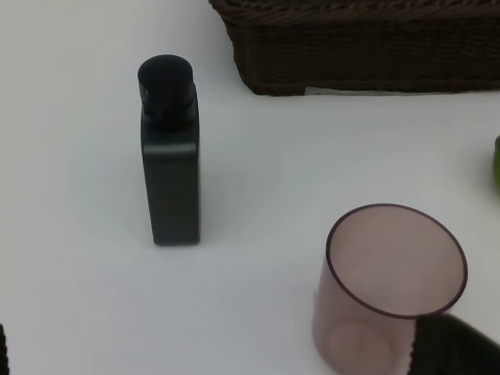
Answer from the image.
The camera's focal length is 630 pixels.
Vertical direction of the dark brown basket at <400, 10> from the mauve cup in the frame: up
To line the mauve cup up with the gripper, the robot's other arm would have to move it in this image to the left.
For the mauve cup to get to the dark pump bottle, it must be dragged across the image to the left.
Best lateral move for the gripper to clear the dark brown basket at <400, 10>: left.
